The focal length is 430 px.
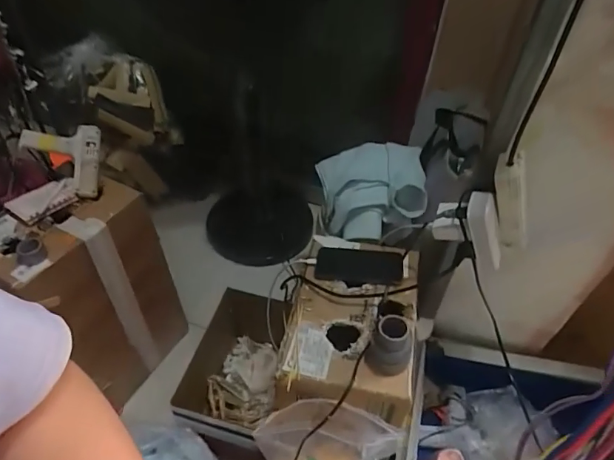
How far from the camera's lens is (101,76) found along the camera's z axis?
167.6cm

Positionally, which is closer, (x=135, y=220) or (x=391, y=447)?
(x=391, y=447)

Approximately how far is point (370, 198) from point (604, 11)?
0.536 meters

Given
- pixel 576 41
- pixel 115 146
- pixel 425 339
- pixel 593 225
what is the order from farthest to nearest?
pixel 115 146
pixel 425 339
pixel 593 225
pixel 576 41

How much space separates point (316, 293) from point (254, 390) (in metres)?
0.535

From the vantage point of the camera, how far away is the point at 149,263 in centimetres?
116.4

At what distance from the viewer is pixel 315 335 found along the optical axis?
2.426ft

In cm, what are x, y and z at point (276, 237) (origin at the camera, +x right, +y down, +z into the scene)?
(-11.4, 2.6, 158.8)

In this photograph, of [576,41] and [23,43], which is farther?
[23,43]

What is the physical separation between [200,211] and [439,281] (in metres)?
1.036

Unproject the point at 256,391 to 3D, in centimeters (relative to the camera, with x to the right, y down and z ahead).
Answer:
(-14.2, 45.0, 119.6)

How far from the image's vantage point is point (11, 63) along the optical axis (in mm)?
1140

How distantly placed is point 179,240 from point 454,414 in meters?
1.111

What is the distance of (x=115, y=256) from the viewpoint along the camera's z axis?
3.288 ft

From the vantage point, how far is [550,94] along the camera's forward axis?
0.708m

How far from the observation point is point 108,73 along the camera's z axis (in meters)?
1.634

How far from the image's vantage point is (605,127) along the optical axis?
70.4cm

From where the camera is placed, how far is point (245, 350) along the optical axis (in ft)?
4.280

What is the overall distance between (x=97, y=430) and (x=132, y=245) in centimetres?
90.2

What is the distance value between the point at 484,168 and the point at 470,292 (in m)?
0.309

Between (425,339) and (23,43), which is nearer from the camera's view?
(425,339)

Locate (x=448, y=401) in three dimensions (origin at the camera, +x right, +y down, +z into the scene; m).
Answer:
(0.359, 0.437, 1.110)

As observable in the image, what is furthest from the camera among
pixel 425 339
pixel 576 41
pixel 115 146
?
pixel 115 146
